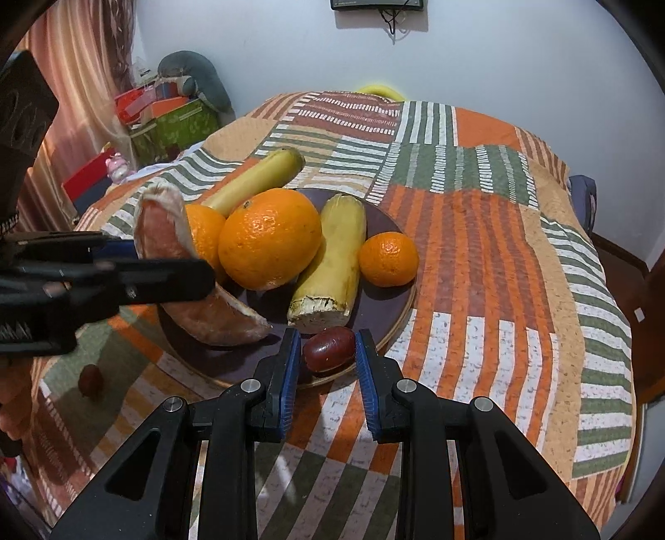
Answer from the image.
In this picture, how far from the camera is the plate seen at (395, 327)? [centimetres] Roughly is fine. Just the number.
14

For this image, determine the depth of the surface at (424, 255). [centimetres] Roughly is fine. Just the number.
19

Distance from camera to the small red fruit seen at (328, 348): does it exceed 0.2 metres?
No.

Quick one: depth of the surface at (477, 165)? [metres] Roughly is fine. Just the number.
0.27

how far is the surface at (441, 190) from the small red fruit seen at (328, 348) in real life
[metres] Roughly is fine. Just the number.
0.25

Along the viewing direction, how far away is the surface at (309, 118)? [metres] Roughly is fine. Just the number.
0.39

